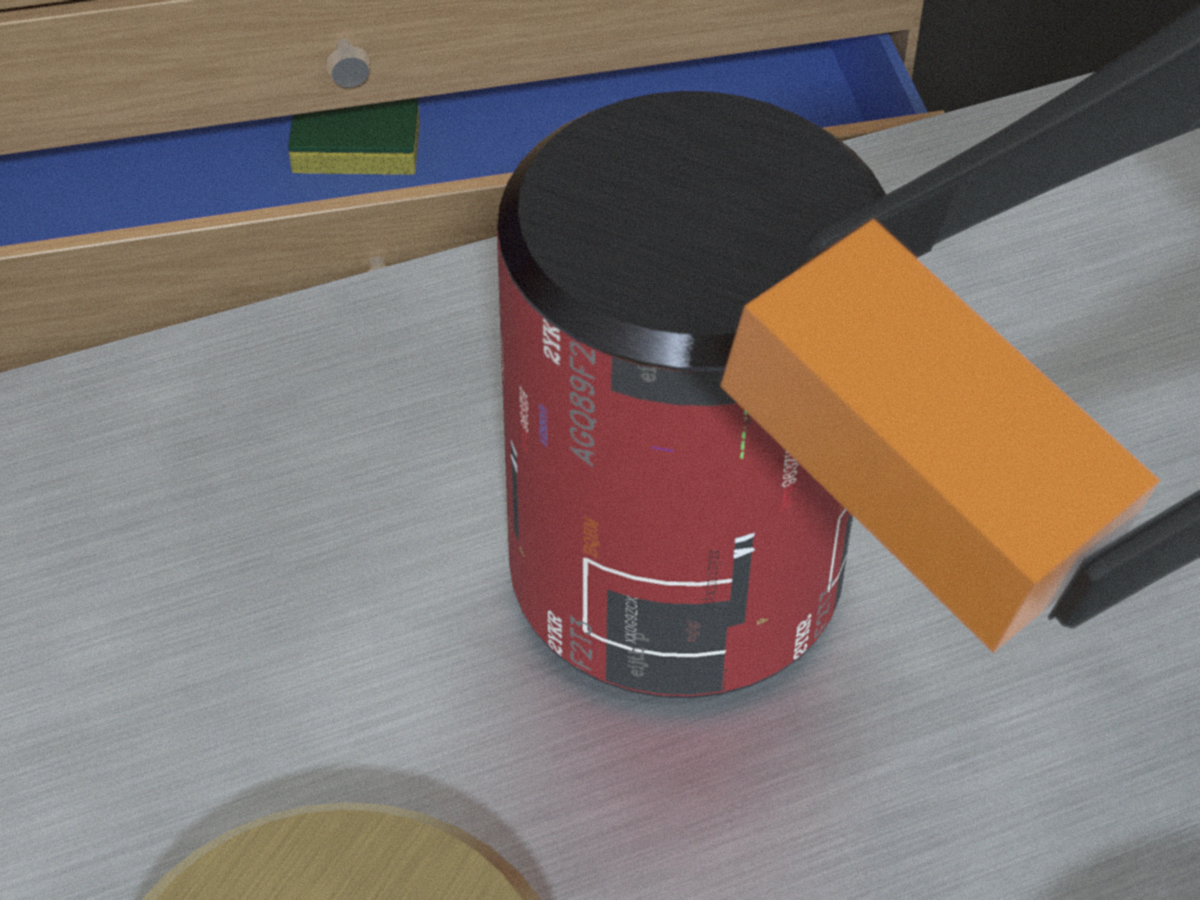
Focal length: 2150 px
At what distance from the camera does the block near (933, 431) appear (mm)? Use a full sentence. Seen from the camera, the block near (933, 431) lies at a depth of 284 mm.
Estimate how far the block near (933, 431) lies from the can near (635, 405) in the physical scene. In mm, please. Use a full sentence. Measured in 3D, the distance from the can near (635, 405) to the block near (933, 431) is 109 mm.
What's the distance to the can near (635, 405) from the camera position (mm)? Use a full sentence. From where the picture was taken, the can near (635, 405) is about 386 mm away.
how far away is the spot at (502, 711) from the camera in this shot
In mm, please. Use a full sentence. The spot at (502, 711) has a depth from the camera of 456 mm.
